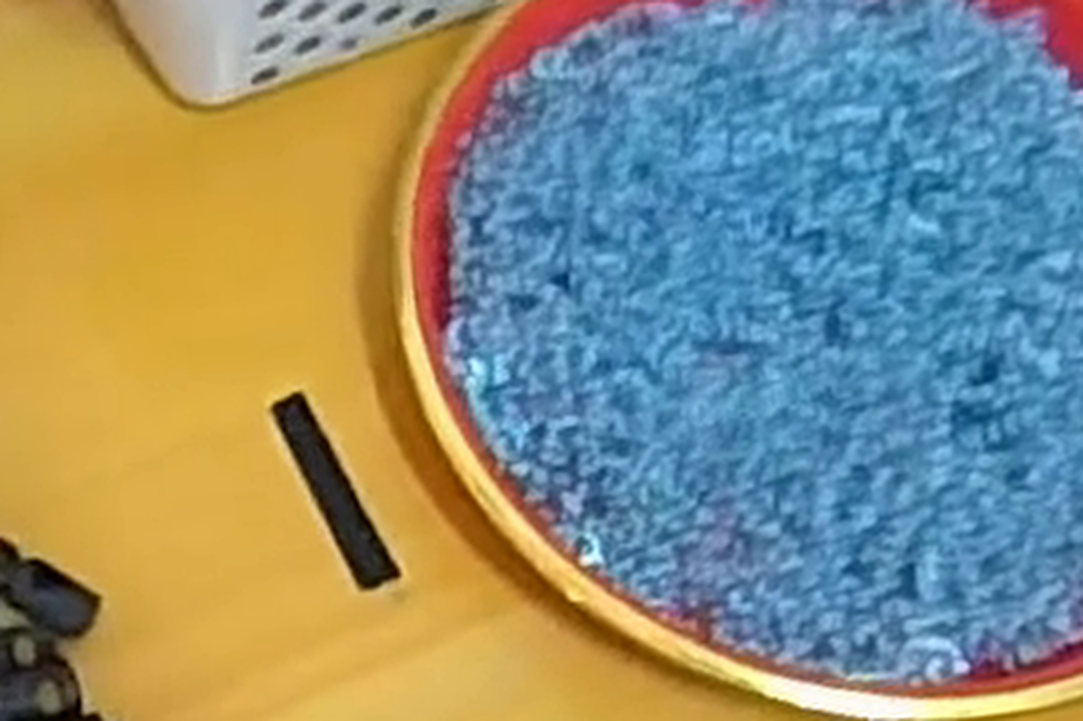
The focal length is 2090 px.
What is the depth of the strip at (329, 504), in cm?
49.2
